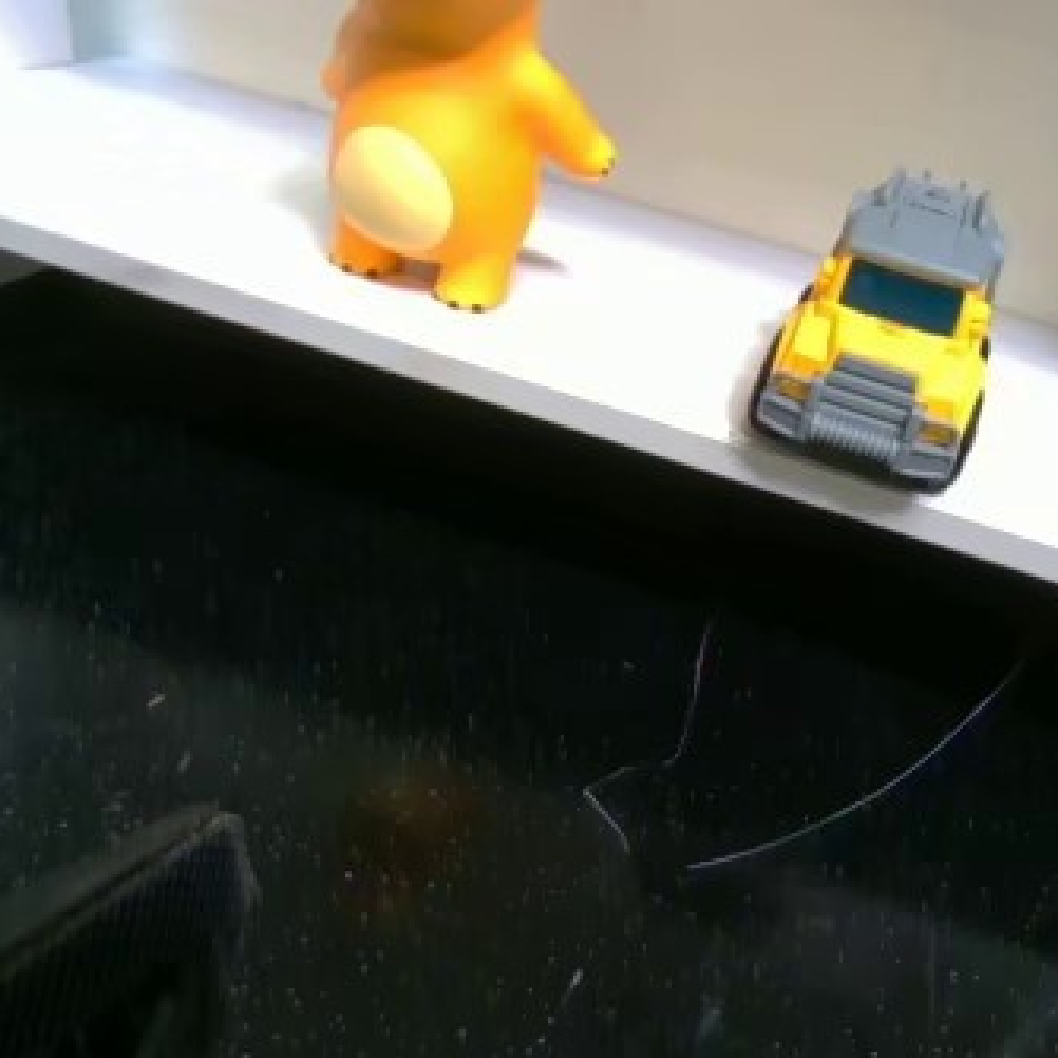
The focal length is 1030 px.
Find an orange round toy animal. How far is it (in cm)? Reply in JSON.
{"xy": [451, 93], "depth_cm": 30.4}
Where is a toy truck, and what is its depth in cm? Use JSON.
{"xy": [872, 378], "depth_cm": 26.7}
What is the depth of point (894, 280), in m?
0.278
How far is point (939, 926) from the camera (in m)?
0.289
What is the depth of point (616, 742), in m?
0.324
